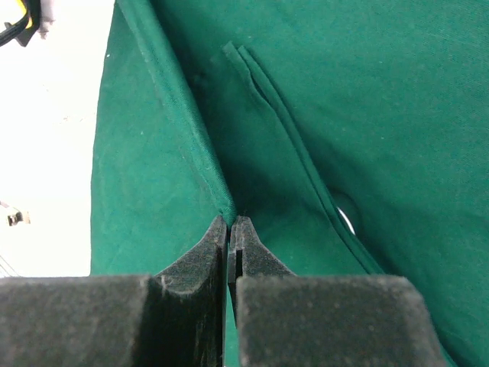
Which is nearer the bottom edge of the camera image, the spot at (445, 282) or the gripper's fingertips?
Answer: the spot at (445, 282)
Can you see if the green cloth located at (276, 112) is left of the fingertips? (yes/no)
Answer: no
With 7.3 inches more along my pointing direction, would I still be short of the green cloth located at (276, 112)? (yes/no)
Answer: no
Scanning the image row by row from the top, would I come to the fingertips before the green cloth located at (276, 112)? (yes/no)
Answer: no
